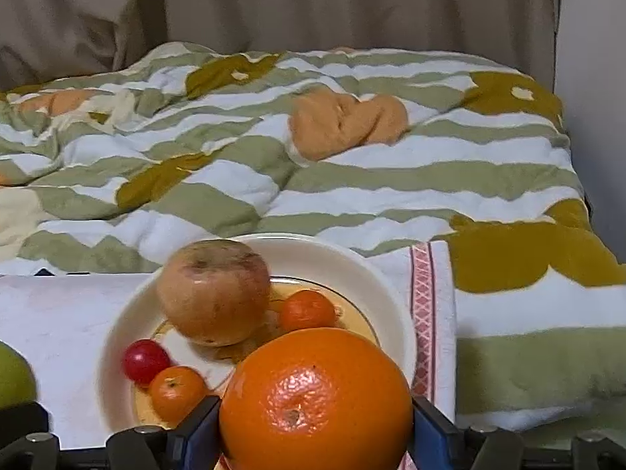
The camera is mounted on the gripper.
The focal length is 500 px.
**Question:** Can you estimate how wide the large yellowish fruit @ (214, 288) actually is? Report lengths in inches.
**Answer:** 2.8

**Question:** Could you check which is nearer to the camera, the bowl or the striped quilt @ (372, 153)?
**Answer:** bowl

